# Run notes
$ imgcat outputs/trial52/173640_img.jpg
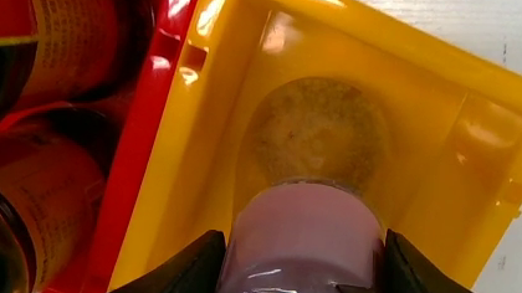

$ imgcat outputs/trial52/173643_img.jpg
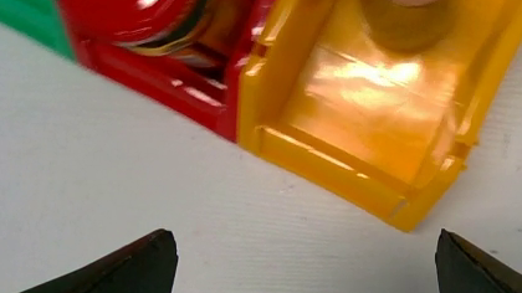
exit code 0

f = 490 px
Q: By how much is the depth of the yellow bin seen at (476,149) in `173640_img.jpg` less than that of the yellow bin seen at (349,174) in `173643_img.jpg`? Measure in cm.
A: 9.1 centimetres
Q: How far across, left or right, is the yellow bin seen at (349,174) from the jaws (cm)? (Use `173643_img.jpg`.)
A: 1.9 centimetres right
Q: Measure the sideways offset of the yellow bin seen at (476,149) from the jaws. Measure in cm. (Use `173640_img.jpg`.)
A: 6.5 centimetres right
